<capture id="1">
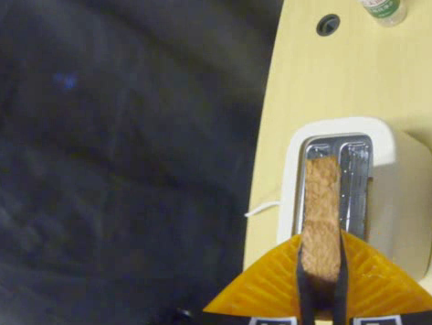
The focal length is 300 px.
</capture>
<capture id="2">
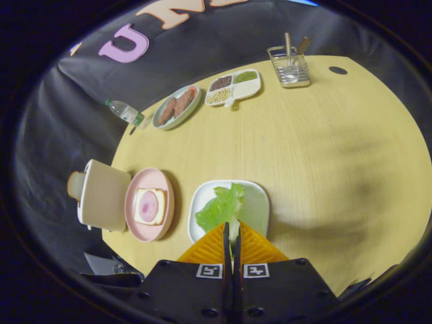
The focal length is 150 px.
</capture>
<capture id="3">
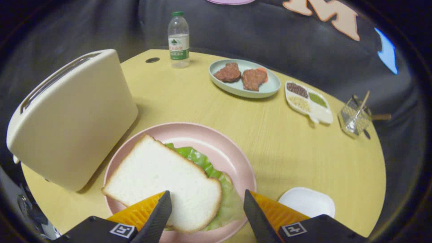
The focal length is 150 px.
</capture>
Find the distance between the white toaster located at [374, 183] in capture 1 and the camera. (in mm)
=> About 214 millimetres from the camera.
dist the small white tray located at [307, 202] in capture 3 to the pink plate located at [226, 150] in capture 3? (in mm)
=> Looks like 173 millimetres.
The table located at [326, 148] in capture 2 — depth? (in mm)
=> The camera is 202 millimetres from the table located at [326, 148] in capture 2.
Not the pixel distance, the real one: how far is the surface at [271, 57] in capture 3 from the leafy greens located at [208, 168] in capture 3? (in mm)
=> approx 616 millimetres
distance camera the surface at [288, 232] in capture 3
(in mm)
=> 52 millimetres from the camera.
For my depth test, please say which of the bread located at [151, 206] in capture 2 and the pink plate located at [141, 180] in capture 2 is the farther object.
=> The pink plate, by depth.
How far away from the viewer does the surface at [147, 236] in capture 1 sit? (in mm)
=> It's 760 millimetres away.
